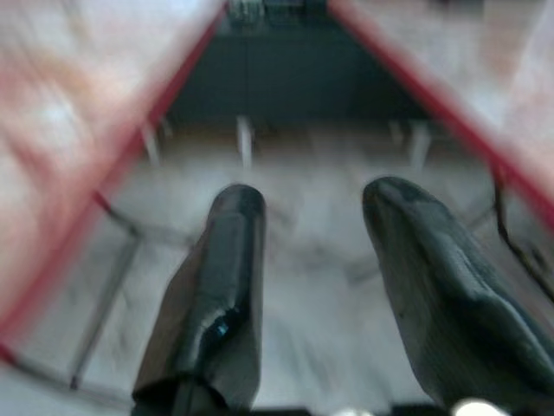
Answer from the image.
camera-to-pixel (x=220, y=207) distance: 86 mm.
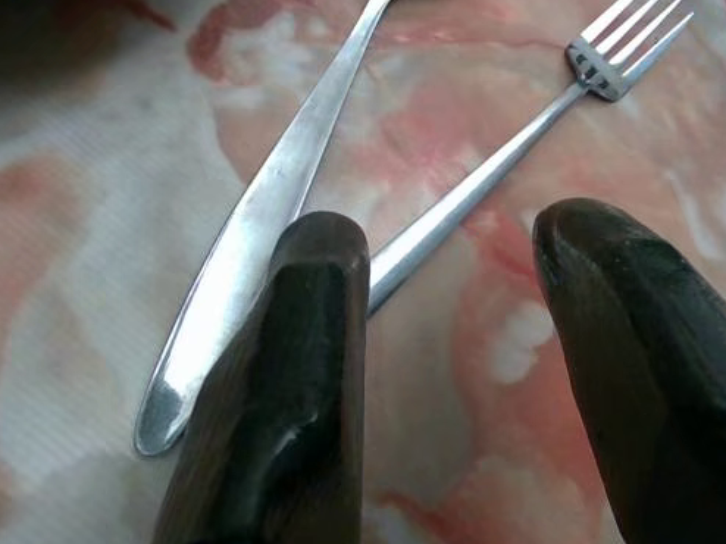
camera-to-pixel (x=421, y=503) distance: 111 mm.
